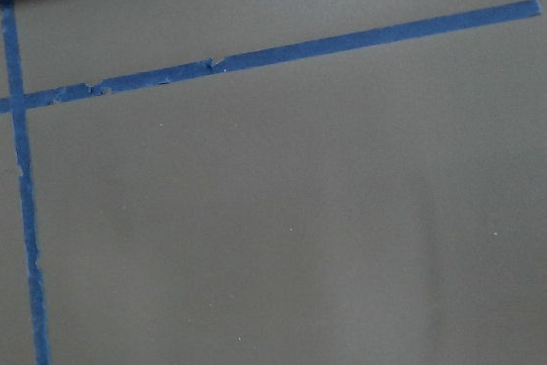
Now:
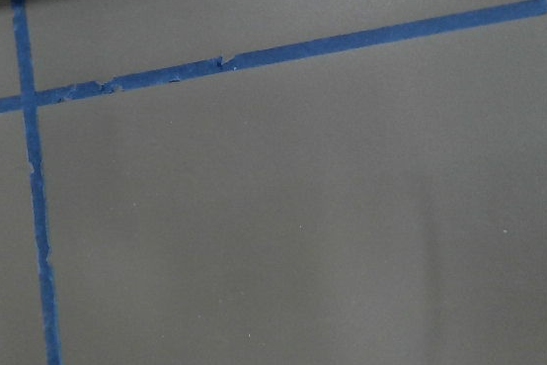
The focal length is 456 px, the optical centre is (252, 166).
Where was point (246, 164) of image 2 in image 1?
[236, 167]
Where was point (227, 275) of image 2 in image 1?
[218, 278]
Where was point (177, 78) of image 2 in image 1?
[167, 80]
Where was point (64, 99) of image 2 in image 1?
[54, 101]
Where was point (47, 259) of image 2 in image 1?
[37, 263]
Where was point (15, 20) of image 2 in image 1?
[3, 22]
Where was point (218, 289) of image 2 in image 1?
[209, 292]
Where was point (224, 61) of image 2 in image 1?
[214, 63]
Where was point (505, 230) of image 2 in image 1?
[495, 233]
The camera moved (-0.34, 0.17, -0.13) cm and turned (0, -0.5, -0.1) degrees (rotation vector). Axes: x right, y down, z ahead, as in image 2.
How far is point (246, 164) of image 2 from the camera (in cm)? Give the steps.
In image 1: (236, 167)
Lens distortion: small
Corrected for the turn = (236, 167) rotated by (0, 0.5, 0.1) degrees = (240, 167)
Parallax in x = 240 - 246 = -6 px, too small to triangulate
Estimated depth: about 28.0 cm
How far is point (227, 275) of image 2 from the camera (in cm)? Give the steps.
In image 1: (218, 278)
Lens distortion: small
Corrected for the turn = (218, 278) rotated by (0, 0.5, 0.1) degrees = (222, 278)
Parallax in x = 222 - 227 = -5 px, too small to triangulate
Estimated depth: about 27.8 cm
